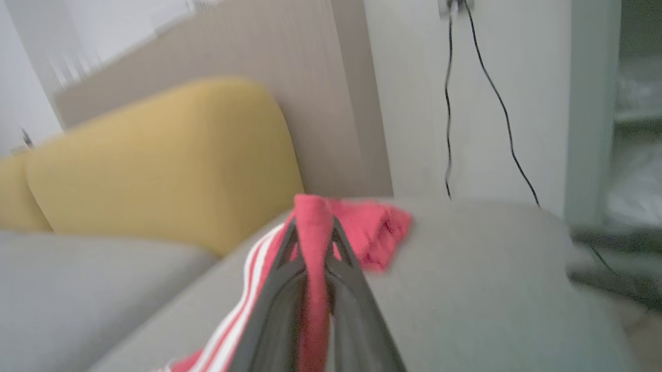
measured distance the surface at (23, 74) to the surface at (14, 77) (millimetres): 143
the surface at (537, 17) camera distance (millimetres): 665
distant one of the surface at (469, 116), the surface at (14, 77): surface at (14, 77)
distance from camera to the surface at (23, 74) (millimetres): 1584
